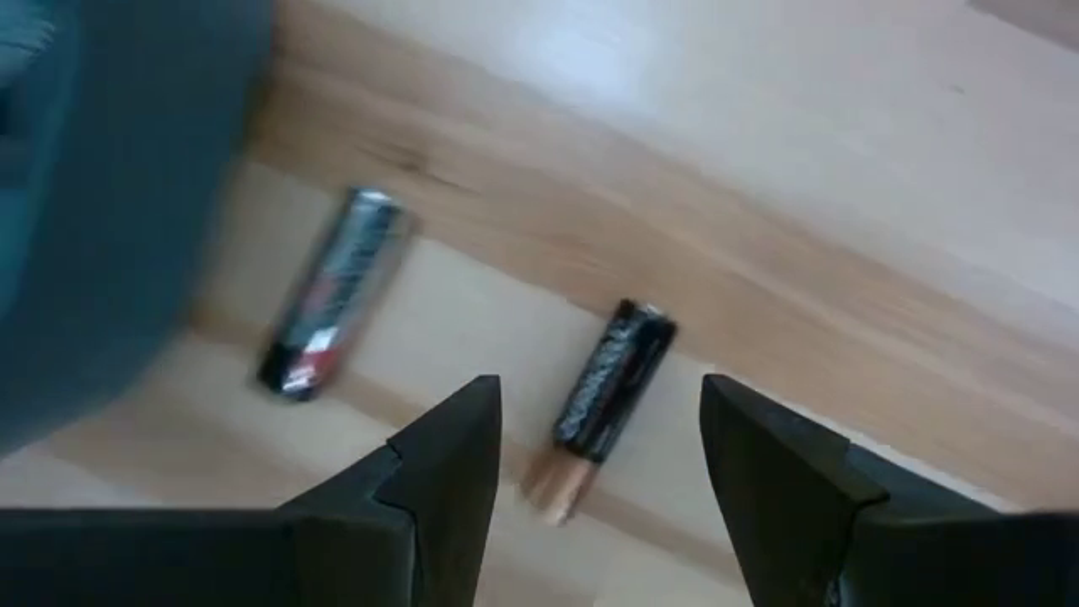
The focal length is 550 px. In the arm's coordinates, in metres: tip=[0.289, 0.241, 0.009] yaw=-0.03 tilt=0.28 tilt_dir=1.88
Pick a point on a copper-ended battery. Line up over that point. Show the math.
Copper-ended battery: at (602, 405)
Going straight down, the gripper lands at: (601, 393)
Gap right in the picture ≈ 0.000 m
Gap up in the picture ≈ -0.003 m
Picture right, in the arm's axes = (cos(yaw), sin(yaw)) = (cos(-0.03), sin(-0.03)) = (1.000, -0.030)
Picture up, in the arm's axes = (-sin(yaw), cos(yaw)) = (0.030, 1.000)
Move = gap right × picture right + gap up × picture up = 0.000 × (1.000, -0.030) + (-0.003) × (0.030, 1.000) = (0.000, -0.003) m
New position = tip + move = (0.289, 0.241) + (0.000, -0.003) = (0.289, 0.238) m
Length of the move = √(0.000² + (-0.003)²) = 0.003 m
Lined up already (within 0.02 m)? 0.003 < 0.02, so yes
